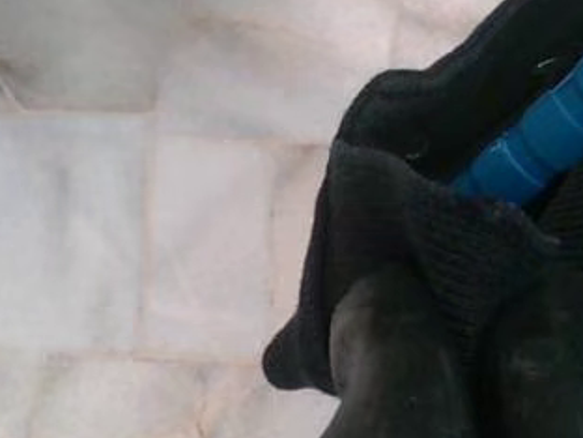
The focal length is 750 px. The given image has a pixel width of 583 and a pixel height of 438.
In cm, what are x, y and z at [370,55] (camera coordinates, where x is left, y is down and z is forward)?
(-9.2, -18.5, 86.9)

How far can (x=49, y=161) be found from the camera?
3.003 ft

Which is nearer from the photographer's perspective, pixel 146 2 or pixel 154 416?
pixel 154 416

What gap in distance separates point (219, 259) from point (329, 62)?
0.258 m

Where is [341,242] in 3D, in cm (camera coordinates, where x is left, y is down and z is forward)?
(-0.7, 0.4, 10.8)

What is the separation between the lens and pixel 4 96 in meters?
0.958

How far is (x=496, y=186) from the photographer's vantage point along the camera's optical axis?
10.2 centimetres

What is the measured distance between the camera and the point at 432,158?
0.112 metres

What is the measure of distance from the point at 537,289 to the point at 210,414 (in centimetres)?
73.3

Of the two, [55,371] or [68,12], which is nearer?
[55,371]

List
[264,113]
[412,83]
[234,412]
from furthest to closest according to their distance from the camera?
[264,113] → [234,412] → [412,83]

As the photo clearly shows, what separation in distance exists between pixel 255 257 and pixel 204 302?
0.071 metres

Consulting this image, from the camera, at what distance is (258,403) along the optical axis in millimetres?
768

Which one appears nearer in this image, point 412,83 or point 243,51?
point 412,83

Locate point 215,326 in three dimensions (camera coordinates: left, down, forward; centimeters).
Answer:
(7.8, 11.5, 80.4)

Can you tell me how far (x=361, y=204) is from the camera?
101 millimetres

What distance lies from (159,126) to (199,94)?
5.8 centimetres

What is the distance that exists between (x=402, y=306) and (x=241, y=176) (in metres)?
0.779

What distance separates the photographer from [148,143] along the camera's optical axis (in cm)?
89.4

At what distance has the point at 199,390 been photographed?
0.787m

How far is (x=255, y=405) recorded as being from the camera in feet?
2.520

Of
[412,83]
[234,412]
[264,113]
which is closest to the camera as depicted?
[412,83]

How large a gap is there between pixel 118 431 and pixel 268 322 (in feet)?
0.623
